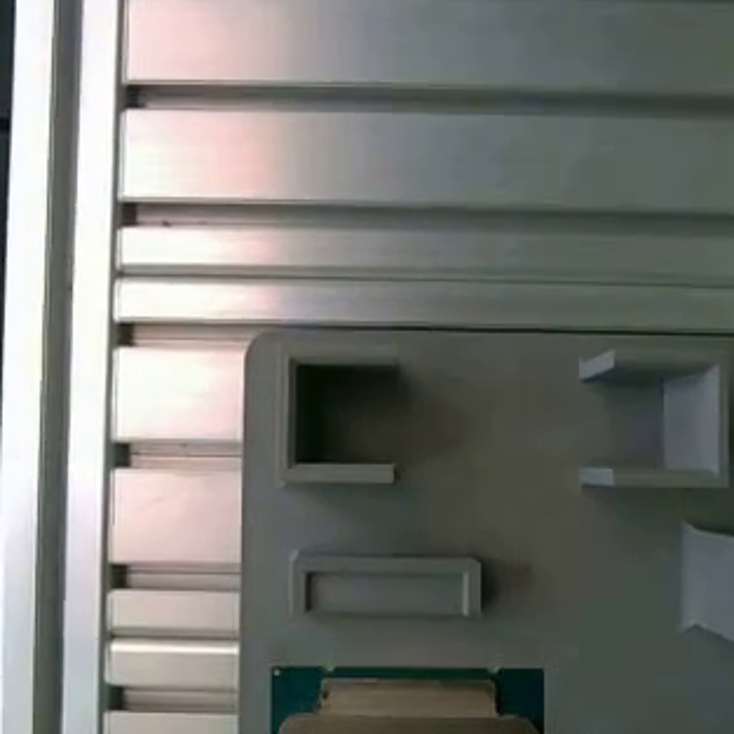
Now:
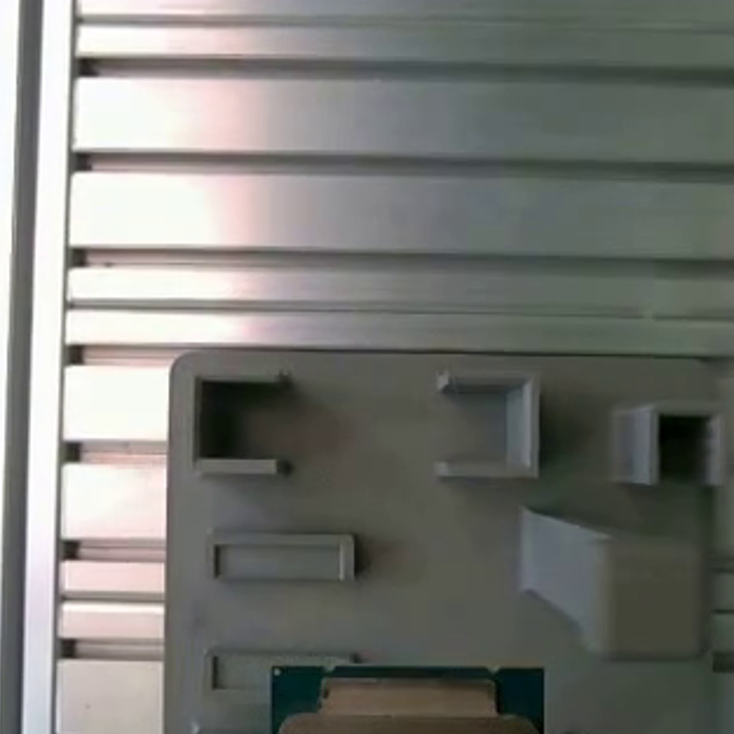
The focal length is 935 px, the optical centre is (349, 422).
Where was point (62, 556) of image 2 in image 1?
[109, 584]
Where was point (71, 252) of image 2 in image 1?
[121, 206]
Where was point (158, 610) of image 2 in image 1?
[230, 651]
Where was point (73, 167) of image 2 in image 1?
[123, 103]
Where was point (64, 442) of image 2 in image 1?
[112, 442]
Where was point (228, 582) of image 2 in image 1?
[322, 618]
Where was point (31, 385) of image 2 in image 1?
[71, 372]
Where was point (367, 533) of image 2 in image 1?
[493, 556]
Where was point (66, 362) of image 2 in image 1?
[115, 343]
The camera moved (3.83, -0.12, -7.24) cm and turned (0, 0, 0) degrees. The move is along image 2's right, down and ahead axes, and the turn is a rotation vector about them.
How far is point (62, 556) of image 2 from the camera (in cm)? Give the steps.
Match in image 1: (109, 584)
Lens distortion: small
Corrected for the turn = (109, 584) rotated by (0, 0, 0) degrees = (109, 584)
Disparity in x = 109 − 62 = 47 px
Pixels from centre = 109 − 349 = -240 px
Depth = (focal length × move right − pixels from centre × move ahead) ÷ disparity = (935 × 3.83 − (-240) × (-7.24)) ÷ 47 = (3581.05 − 1737.6) ÷ 47 = 1843.45 ÷ 47 = 39.2 cm
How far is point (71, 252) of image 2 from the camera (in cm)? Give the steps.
Match in image 1: (121, 206)
Lens distortion: small
Corrected for the turn = (121, 206) rotated by (0, 0, 0) degrees = (121, 206)
Disparity in x = 121 − 71 = 50 px
Pixels from centre = 121 − 349 = -228 px
Depth = (focal length × move right − pixels from centre × move ahead) ÷ disparity = (935 × 3.83 − (-228) × (-7.24)) ÷ 50 = (3581.05 − 1650.72) ÷ 50 = 1930.33 ÷ 50 = 38.6 cm
